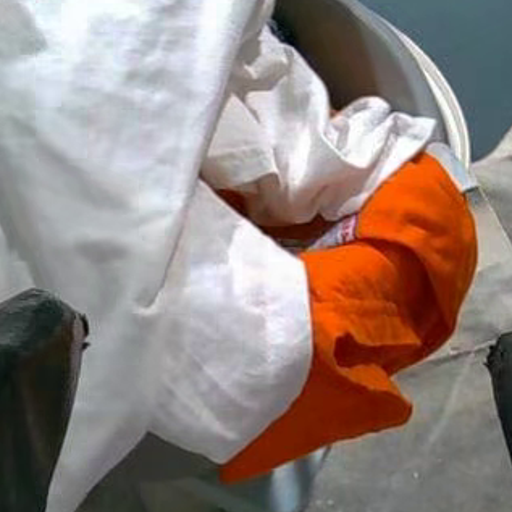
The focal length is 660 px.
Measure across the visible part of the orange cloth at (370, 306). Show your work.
Actual size ≈ 15.4 cm
Endpoints: (320, 446), (427, 154)
Size in pixels = sqrt((427 - 320)^2 + (446 - 154)^2) = 311 px
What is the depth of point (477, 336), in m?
1.00
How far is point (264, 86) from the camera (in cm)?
36.6
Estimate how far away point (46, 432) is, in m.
0.09
